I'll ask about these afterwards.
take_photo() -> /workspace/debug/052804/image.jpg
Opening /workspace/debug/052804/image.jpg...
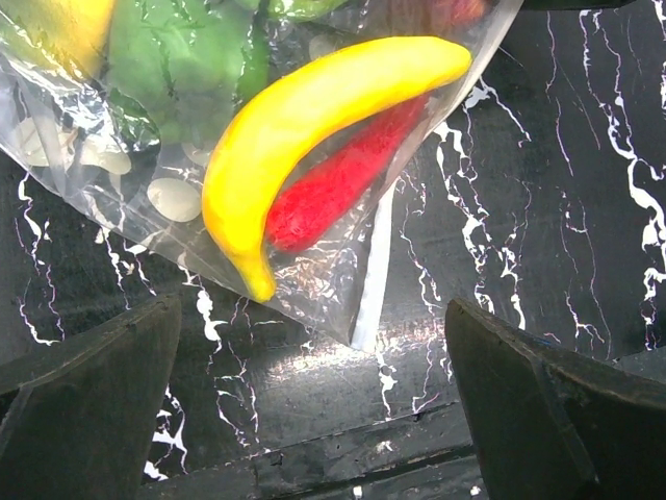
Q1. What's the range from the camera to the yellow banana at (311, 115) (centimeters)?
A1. Approximately 19.5 centimetres.

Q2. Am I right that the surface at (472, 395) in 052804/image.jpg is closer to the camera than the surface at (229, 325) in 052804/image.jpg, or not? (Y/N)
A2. Y.

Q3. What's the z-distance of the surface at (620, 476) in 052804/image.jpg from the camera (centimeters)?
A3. Approximately 6.6 centimetres.

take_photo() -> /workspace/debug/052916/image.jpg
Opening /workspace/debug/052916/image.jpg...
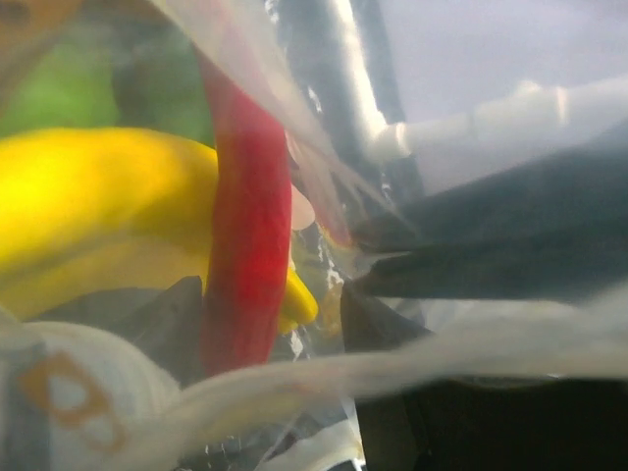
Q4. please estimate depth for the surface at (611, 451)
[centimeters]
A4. Approximately 3.6 centimetres.

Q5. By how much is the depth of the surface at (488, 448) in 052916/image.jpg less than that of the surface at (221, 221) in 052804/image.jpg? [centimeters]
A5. 14.7 centimetres.

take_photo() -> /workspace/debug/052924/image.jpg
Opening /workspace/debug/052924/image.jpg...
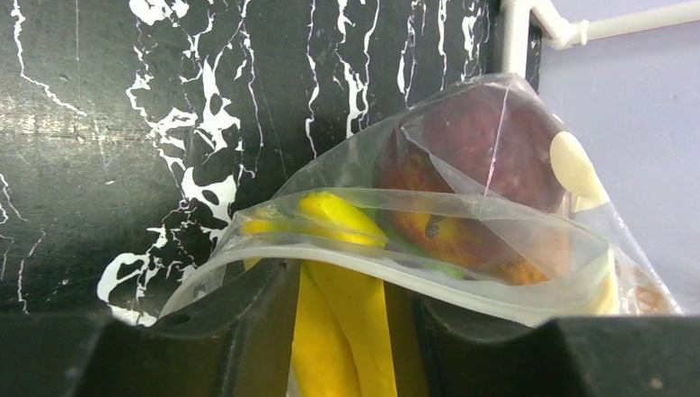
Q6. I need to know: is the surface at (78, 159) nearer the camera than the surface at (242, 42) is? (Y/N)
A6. Y.

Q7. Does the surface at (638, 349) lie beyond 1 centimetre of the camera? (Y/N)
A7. Y.

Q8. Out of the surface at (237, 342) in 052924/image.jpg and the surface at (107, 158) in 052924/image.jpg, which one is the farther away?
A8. The surface at (107, 158) in 052924/image.jpg.

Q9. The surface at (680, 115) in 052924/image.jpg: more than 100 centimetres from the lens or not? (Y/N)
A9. N.

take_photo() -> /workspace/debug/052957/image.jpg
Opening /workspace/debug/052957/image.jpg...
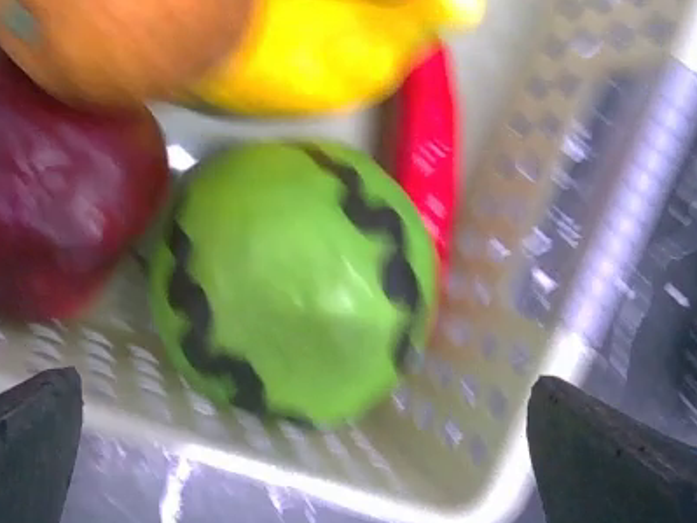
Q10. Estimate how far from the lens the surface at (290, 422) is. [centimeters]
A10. Approximately 20.2 centimetres.

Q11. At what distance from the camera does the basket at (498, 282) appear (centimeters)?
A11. Approximately 24.2 centimetres.

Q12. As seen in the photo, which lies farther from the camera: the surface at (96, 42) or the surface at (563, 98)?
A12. The surface at (563, 98).

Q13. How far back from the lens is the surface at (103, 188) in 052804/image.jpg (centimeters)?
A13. Approximately 22.3 centimetres.

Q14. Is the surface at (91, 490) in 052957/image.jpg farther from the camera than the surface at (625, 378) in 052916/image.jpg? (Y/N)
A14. Y.

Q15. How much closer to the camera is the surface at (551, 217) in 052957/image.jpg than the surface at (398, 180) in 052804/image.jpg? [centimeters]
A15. 4.5 centimetres.

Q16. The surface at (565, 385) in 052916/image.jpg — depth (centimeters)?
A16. Approximately 4.1 centimetres.

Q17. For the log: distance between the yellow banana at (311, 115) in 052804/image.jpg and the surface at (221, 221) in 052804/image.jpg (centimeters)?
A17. Approximately 6.2 centimetres.

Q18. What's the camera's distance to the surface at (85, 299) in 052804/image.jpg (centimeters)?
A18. Approximately 23.5 centimetres.

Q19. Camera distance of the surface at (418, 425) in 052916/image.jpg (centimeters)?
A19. Approximately 6.9 centimetres.

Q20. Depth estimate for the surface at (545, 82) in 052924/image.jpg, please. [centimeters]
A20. Approximately 59.8 centimetres.

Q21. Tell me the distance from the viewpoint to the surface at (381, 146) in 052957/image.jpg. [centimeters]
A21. Approximately 25.9 centimetres.

